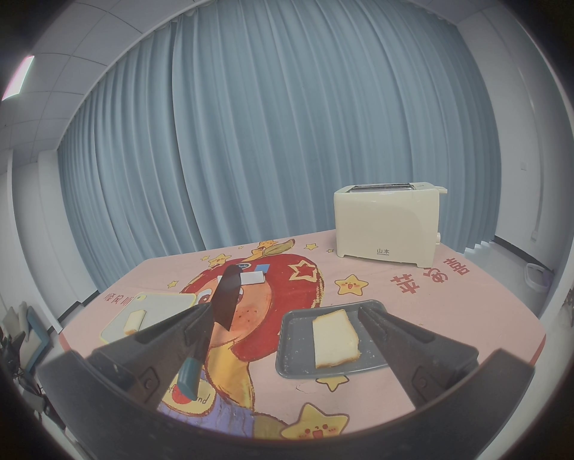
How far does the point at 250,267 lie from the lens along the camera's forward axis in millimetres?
414

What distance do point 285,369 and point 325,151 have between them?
1.02 m

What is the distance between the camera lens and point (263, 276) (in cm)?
33.6

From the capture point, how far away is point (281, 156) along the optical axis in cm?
90.6

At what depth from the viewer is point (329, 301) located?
0.823 ft

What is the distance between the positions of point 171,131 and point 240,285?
1227 millimetres

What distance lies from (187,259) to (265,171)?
67.8 centimetres

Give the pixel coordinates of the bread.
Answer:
(335,338)

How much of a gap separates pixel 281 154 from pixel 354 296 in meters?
0.89

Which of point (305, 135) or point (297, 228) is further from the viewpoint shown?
point (297, 228)

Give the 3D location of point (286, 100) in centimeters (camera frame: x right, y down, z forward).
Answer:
(0.2, -79.7, 78.3)

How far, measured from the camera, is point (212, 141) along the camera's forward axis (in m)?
0.89

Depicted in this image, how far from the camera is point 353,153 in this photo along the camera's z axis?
89.6cm

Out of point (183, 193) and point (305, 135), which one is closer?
point (305, 135)

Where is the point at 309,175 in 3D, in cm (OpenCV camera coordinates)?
(14.2, -34.1, 93.8)

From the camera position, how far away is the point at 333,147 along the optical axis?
86.3cm

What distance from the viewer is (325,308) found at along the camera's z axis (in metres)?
0.23
